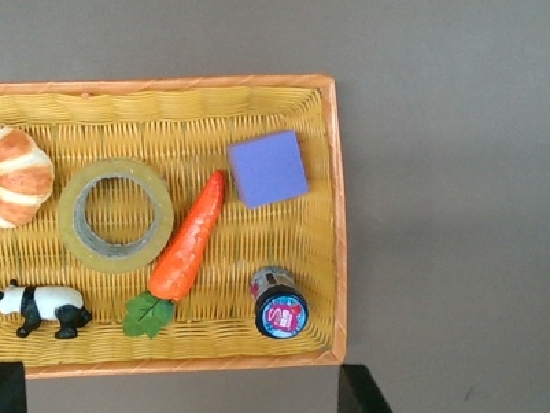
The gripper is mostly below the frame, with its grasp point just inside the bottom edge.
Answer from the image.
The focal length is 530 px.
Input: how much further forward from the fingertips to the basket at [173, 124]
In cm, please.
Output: 39.8 centimetres
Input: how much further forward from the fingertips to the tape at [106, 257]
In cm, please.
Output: 35.4 centimetres
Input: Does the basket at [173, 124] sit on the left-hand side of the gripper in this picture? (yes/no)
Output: yes
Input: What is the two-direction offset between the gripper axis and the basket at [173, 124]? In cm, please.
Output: left: 3.4 centimetres / up: 10.1 centimetres
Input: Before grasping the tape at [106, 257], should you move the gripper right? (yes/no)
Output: no
